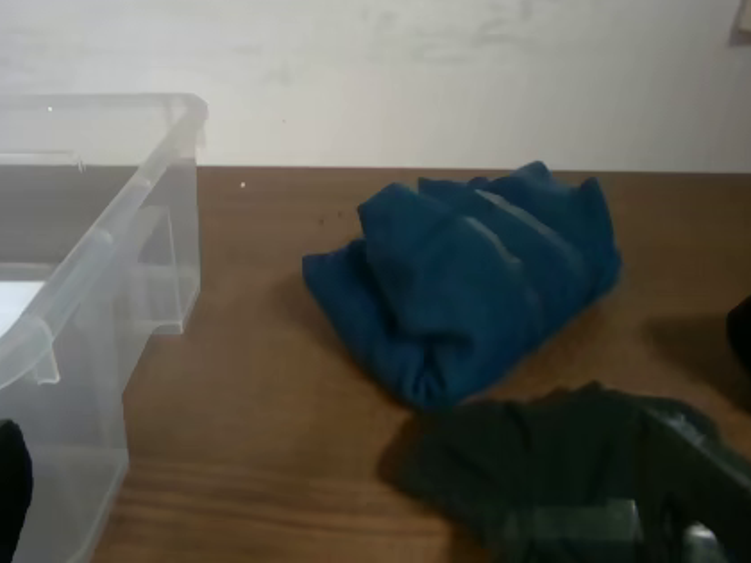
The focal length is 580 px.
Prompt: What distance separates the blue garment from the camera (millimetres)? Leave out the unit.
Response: 304

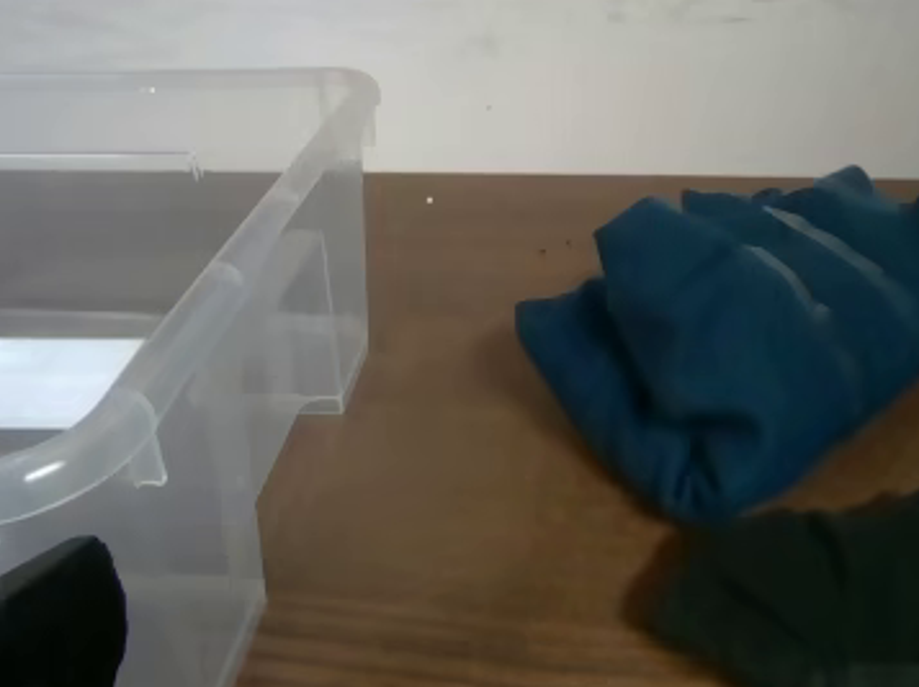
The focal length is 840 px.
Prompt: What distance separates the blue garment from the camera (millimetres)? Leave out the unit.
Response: 304

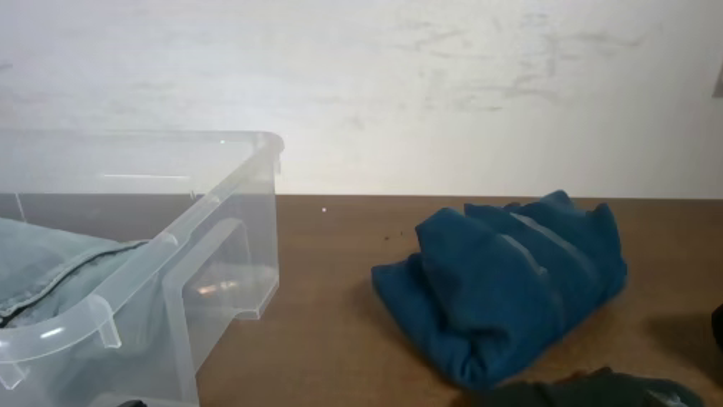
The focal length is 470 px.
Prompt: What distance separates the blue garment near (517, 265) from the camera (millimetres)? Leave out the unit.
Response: 305

